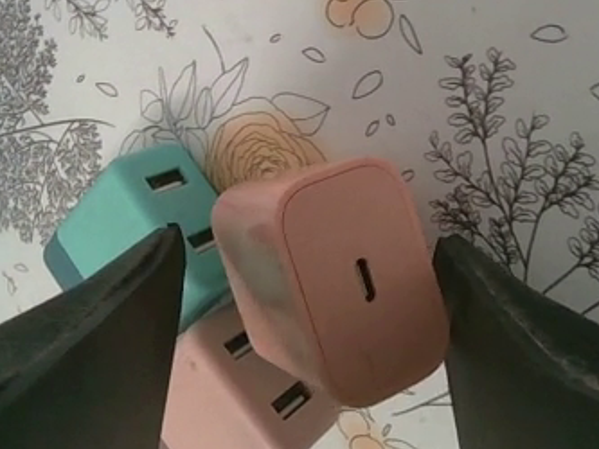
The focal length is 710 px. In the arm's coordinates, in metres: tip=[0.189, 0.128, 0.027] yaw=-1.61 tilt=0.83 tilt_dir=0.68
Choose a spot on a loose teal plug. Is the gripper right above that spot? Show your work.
Loose teal plug: at (125, 225)
Where the gripper would land: (308, 249)
Gap right in the image ~ -0.047 m
Gap up in the image ~ -0.002 m
Image right, in the arm's axes = (cos(yaw), sin(yaw)) = (cos(-1.61), sin(-1.61)) = (-0.039, -0.999)
Image up, in the arm's axes = (-sin(yaw), cos(yaw)) = (0.999, -0.039)
Move = gap right * image right + gap up * image up = -0.047 * (-0.039, -0.999) + (-0.002) * (0.999, -0.039) = (0.000, 0.047) m
New position = tip + move = (0.189, 0.128) + (0.000, 0.047) = (0.189, 0.175) m
Length of the move = sqrt(0.000**2 + 0.047**2) = 0.047 m
Lined up (within 0.02 m)? 0.047 >= 0.02, so no
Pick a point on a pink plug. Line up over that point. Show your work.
Pink plug: at (322, 270)
Where the gripper would land: (308, 249)
Gap right in the image ~ 0.020 m
Gap up in the image ~ 0.010 m (as if seen from straight overhead; perspective puts the point's pixel below the landing spot)
Image right, in the arm's axes = (cos(yaw), sin(yaw)) = (cos(-1.61), sin(-1.61)) = (-0.039, -0.999)
Image up, in the arm's axes = (-sin(yaw), cos(yaw)) = (0.999, -0.039)
Move = gap right * image right + gap up * image up = 0.020 * (-0.039, -0.999) + 0.010 * (0.999, -0.039) = (0.009, -0.020) m
New position = tip + move = (0.189, 0.128) + (0.009, -0.020) = (0.198, 0.108) m
Length of the move = sqrt(0.009**2 + (-0.020)**2) = 0.022 m
Lined up already (within 0.02 m)? 0.022 >= 0.02, so no
